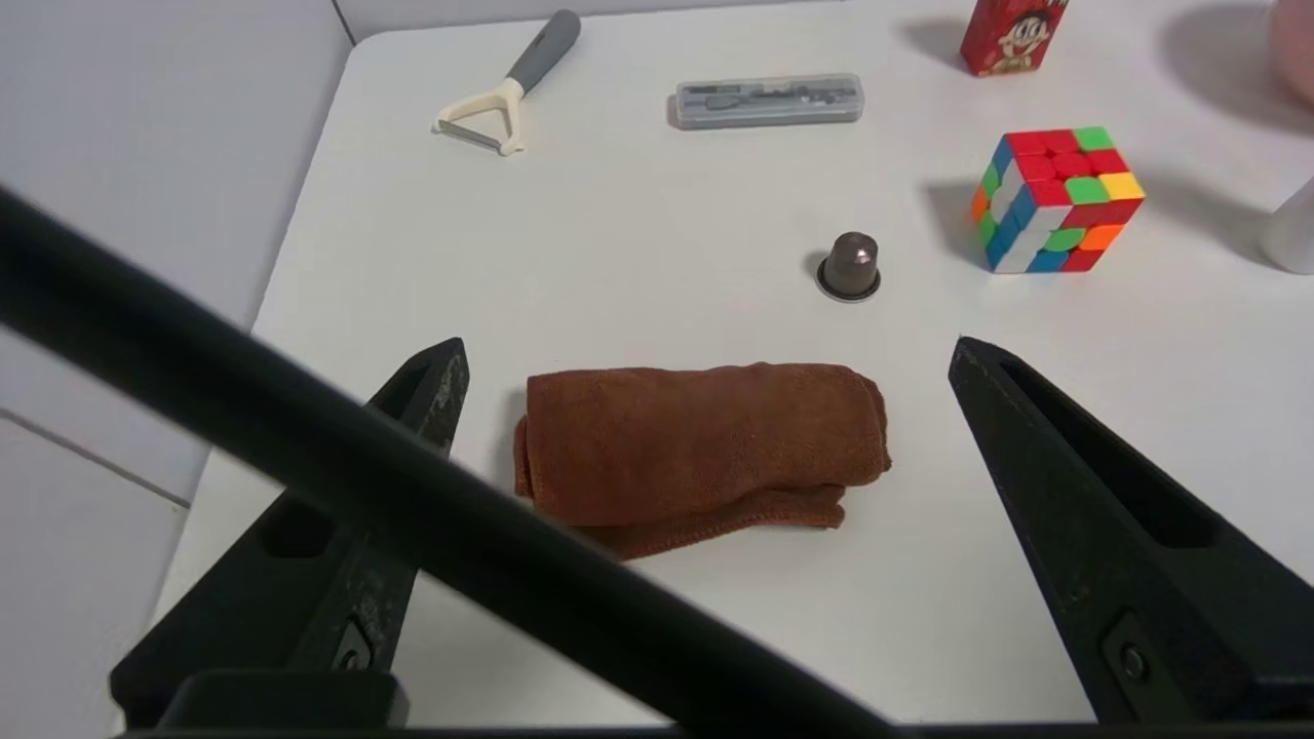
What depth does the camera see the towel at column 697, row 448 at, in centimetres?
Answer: Around 28.3cm
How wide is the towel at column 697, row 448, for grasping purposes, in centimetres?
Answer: Around 7.5cm
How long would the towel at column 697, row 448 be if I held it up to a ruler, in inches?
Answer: Around 6.4in
